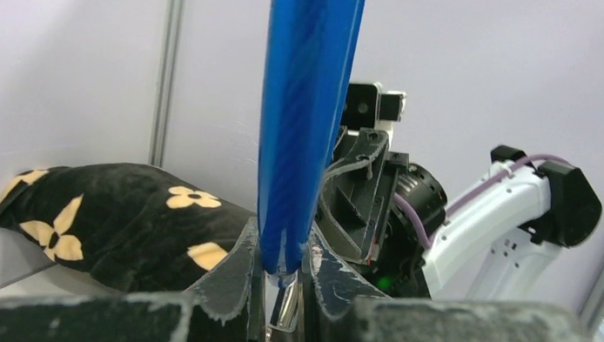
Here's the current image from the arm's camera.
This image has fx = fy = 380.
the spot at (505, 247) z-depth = 47.5 centimeters
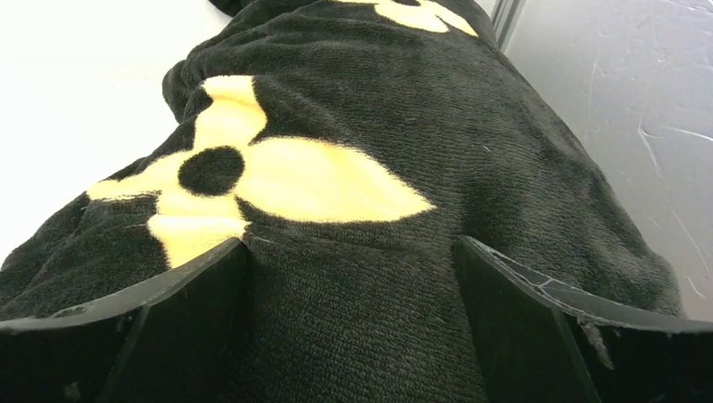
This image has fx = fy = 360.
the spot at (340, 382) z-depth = 10.6 centimeters
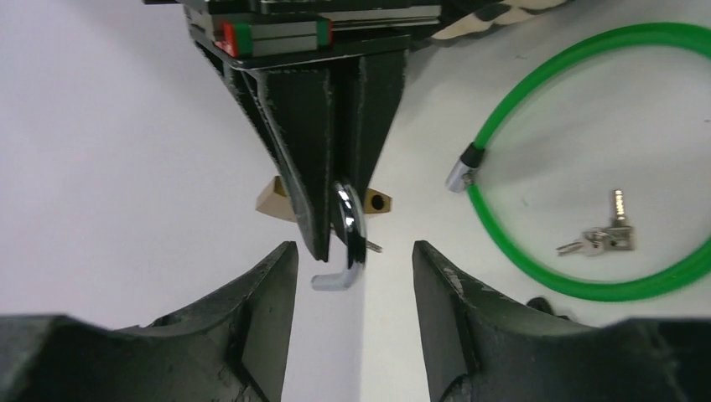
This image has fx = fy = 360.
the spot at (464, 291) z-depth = 9.2 centimeters
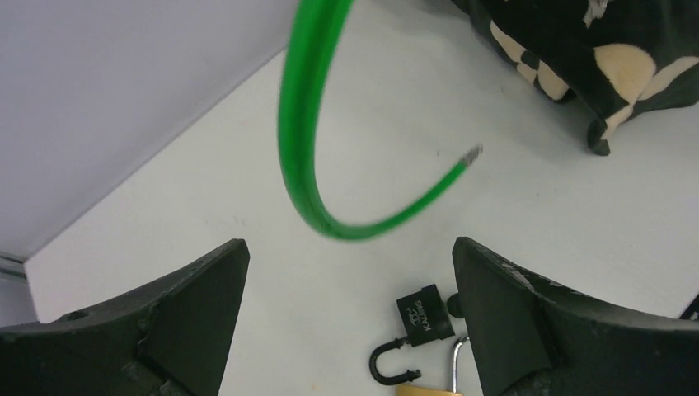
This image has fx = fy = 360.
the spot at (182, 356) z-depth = 9.2 centimeters
